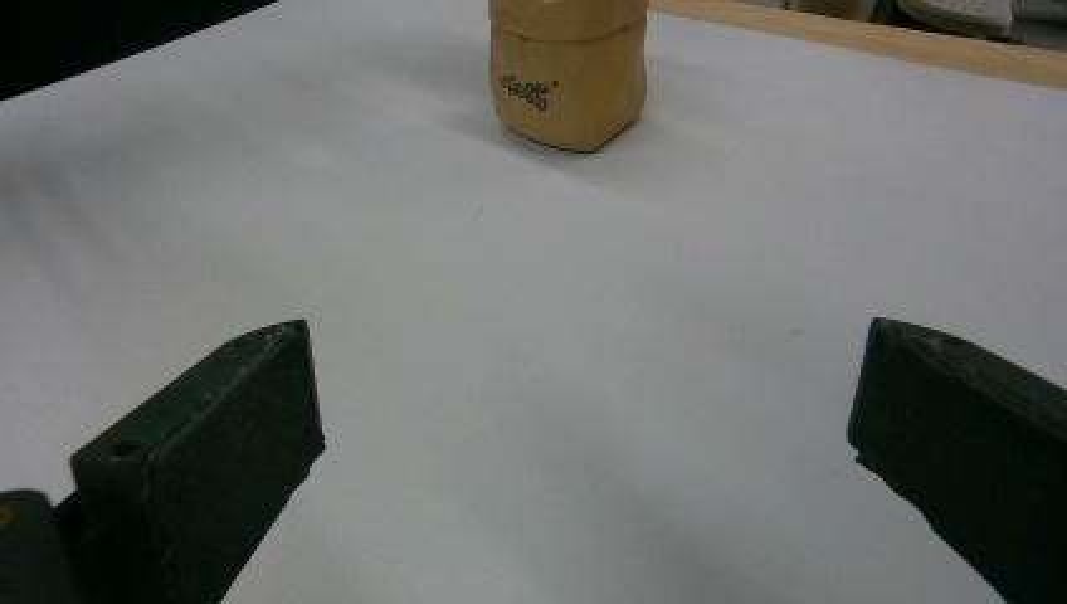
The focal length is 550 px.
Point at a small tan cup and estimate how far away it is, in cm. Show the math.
Pixel: (567, 81)
Edges: (491, 75), (645, 75)
Size in the image = 645 - 491 = 154 px
Real size ≈ 7.9 cm
Distance = focal length * real size / size in the image = 550 * 7.9 / 154 = 28.2 cm
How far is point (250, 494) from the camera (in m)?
0.07
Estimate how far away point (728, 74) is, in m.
0.33
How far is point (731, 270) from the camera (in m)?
0.21
